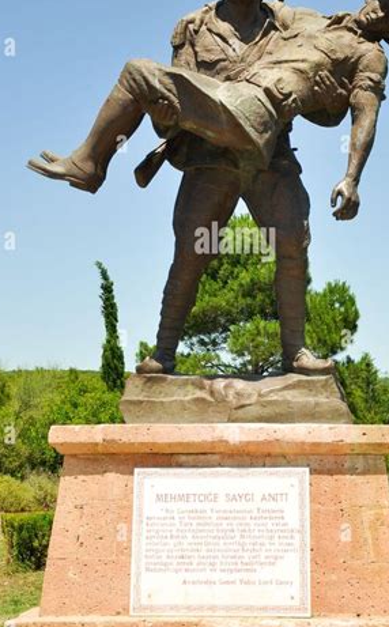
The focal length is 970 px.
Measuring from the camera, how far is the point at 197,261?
5680 millimetres

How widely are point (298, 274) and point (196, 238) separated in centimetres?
63

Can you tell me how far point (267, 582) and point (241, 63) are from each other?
2923 mm

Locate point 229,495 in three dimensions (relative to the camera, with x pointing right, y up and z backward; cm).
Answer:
(18, -91, -491)

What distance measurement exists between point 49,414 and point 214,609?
12827 millimetres

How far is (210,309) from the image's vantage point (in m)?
18.0

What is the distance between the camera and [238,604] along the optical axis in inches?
189

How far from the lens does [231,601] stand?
190 inches

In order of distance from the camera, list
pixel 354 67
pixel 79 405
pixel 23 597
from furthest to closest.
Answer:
pixel 79 405, pixel 23 597, pixel 354 67

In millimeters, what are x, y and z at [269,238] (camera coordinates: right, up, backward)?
(438, 434, -5615)

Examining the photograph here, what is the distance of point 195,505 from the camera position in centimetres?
492

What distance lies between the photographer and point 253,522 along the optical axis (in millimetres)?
4879

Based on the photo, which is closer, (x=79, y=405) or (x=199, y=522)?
(x=199, y=522)

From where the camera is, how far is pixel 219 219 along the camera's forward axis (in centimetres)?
575

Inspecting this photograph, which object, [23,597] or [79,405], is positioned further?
[79,405]

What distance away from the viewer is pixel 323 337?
17.6 meters

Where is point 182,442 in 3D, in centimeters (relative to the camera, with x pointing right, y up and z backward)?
(-6, -65, -496)

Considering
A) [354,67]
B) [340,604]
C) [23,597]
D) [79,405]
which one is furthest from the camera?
[79,405]

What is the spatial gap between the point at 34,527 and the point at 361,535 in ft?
17.6

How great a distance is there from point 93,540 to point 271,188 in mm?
2209

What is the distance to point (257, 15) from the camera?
5.88m

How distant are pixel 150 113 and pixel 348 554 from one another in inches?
103
